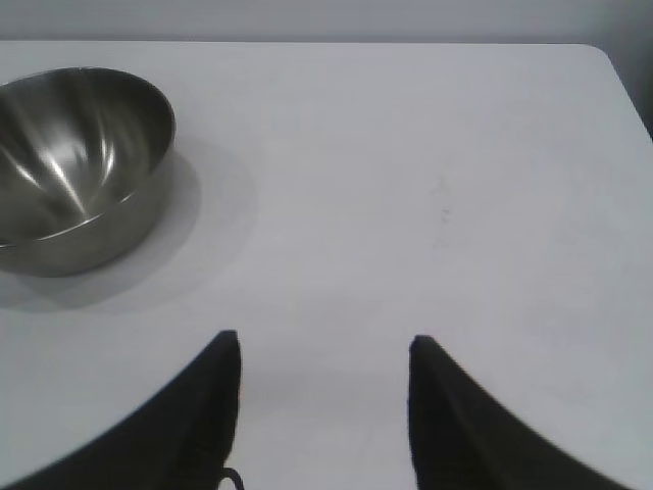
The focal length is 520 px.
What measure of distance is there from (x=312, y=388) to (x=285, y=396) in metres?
0.02

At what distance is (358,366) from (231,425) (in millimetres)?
267

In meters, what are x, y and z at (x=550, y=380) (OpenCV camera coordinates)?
(0.149, 0.099, 0.356)

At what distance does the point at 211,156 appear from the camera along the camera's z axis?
1.758 feet

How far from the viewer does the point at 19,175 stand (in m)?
0.49

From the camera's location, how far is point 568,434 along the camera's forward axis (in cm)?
33.2

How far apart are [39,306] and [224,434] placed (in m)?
0.38

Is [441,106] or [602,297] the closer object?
[602,297]

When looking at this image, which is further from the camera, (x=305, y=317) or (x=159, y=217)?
(x=159, y=217)

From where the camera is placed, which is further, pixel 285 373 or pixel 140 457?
pixel 285 373

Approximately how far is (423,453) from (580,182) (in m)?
0.43

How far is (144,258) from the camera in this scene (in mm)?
448

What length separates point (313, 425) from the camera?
13.53 inches

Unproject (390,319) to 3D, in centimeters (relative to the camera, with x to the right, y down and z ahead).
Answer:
(4.5, 6.4, 39.4)

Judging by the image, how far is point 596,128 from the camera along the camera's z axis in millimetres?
528

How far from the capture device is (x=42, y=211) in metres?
0.48

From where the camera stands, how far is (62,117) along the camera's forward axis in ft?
1.66

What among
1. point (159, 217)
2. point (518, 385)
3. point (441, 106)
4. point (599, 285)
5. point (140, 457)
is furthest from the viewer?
point (441, 106)

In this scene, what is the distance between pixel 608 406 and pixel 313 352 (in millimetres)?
197

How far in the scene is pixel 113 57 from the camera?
68.2 centimetres

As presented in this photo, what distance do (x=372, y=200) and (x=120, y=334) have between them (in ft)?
0.78

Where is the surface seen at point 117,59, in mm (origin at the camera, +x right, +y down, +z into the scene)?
(-273, -224, 680)

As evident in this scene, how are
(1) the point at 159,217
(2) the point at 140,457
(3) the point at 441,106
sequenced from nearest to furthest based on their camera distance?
(2) the point at 140,457 < (1) the point at 159,217 < (3) the point at 441,106
